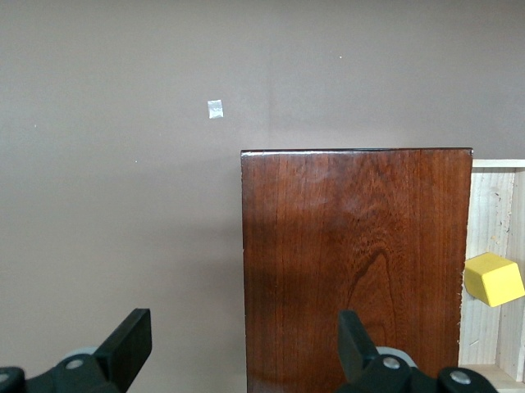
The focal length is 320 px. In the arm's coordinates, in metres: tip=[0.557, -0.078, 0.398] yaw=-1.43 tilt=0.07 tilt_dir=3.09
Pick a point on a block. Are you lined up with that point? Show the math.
Block: at (493, 277)
Where the gripper would land: (258, 228)
Error right in the picture ≈ 0.303 m
Error up in the picture ≈ -0.085 m
Picture right, in the arm's axes = (cos(yaw), sin(yaw)) = (cos(-1.43), sin(-1.43)) = (0.140, -0.990)
Picture up, in the arm's axes = (-sin(yaw), cos(yaw)) = (0.990, 0.140)
Move = error right · picture right + error up · picture up = 0.303 · (0.140, -0.990) + (-0.085) · (0.990, 0.140) = (-0.042, -0.312) m
Target = tip + move = (0.557, -0.078) + (-0.042, -0.312) = (0.515, -0.390) m
Length of the move = √((-0.042)² + (-0.312)²) = 0.315 m
Lined up (within 0.02 m)? 0.315 ≥ 0.02, so no
